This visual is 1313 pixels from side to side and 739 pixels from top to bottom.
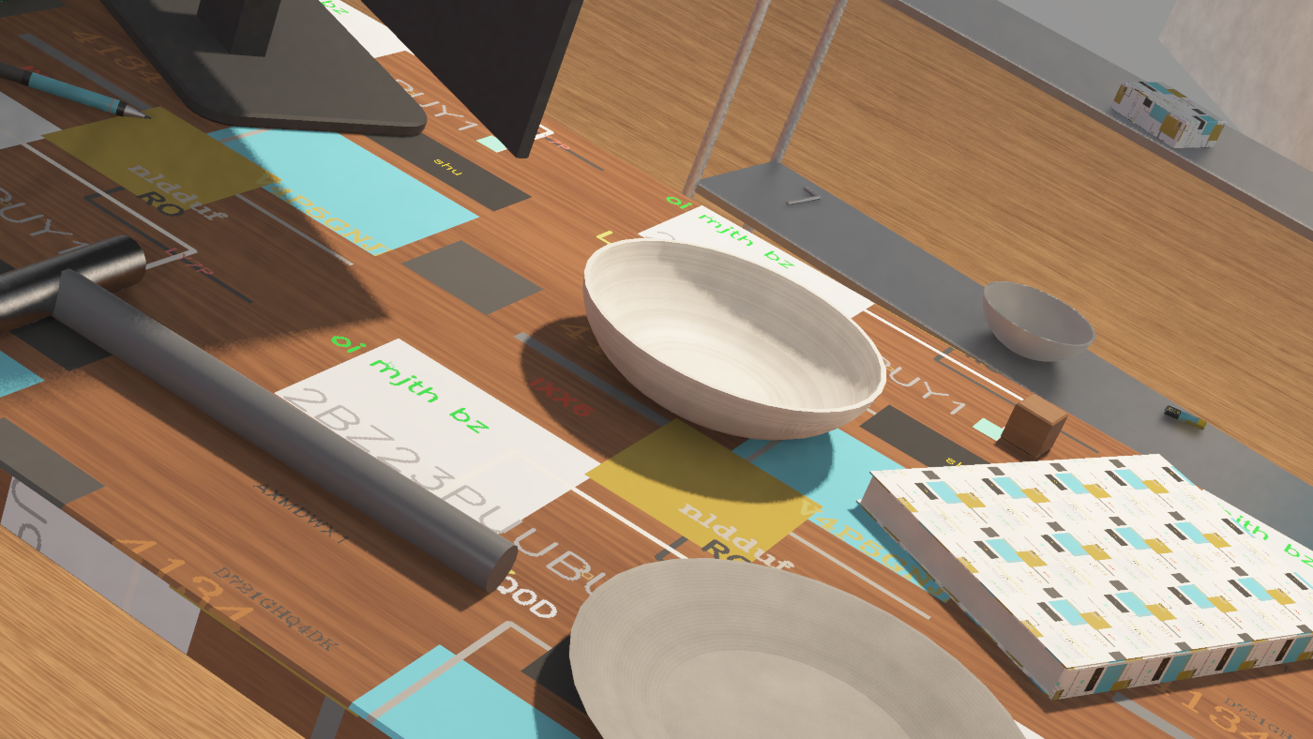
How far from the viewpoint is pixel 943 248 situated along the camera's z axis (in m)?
4.202

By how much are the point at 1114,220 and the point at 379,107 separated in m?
3.472

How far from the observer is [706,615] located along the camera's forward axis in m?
1.032

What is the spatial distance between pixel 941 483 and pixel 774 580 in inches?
7.16

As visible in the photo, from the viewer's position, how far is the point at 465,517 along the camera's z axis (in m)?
1.004

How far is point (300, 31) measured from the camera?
1.480 metres

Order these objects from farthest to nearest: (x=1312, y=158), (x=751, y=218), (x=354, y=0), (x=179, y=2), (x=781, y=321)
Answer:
1. (x=1312, y=158)
2. (x=354, y=0)
3. (x=751, y=218)
4. (x=179, y=2)
5. (x=781, y=321)

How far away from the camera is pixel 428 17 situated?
50.08 inches

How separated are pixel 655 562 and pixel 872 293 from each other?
4.362ft

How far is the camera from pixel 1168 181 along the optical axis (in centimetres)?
505.5

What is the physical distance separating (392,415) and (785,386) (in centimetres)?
26.8

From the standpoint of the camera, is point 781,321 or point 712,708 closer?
point 712,708

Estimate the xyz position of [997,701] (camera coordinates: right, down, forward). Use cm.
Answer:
(16.0, 15.6, 103.4)

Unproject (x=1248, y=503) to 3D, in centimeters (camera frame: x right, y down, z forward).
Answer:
(59.4, 13.4, 220.5)

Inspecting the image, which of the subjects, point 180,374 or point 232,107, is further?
point 232,107

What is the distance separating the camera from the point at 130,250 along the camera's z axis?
111.1cm

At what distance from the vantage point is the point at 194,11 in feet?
4.743
